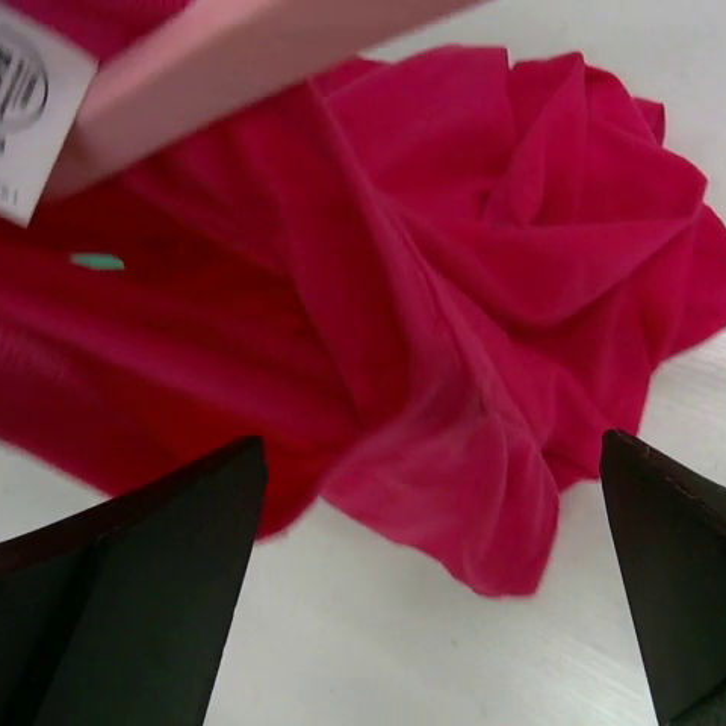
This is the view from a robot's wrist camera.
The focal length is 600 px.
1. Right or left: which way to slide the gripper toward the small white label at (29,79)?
left
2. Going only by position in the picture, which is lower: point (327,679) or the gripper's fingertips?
point (327,679)
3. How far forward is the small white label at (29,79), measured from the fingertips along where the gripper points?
0.018 m
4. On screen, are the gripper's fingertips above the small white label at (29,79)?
no
